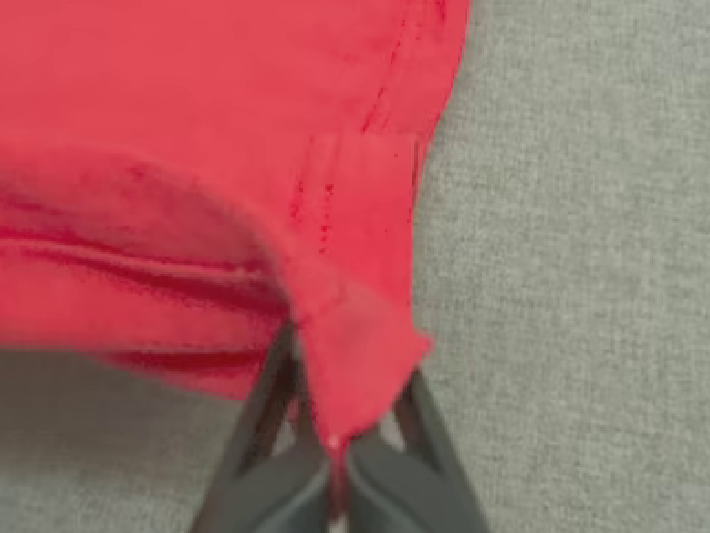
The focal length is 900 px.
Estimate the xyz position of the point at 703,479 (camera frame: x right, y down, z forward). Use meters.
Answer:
(0.067, 0.041, 0.180)

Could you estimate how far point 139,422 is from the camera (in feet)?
0.577

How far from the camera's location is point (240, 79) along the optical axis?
210 mm

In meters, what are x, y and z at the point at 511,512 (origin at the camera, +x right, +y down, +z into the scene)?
(0.029, 0.046, 0.173)

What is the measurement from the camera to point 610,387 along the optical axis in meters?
0.189

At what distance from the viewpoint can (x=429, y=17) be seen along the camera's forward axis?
233 mm

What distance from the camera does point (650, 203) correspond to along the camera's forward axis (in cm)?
21.9

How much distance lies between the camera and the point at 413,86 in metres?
0.218

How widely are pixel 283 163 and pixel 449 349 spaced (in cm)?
5.3

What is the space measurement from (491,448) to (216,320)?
7.4 cm

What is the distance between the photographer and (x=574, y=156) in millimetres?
225

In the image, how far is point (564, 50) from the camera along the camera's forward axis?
25.0 cm

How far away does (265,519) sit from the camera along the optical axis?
73mm

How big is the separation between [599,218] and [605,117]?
0.034 m

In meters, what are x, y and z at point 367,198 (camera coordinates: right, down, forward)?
(0.002, -0.014, 0.188)
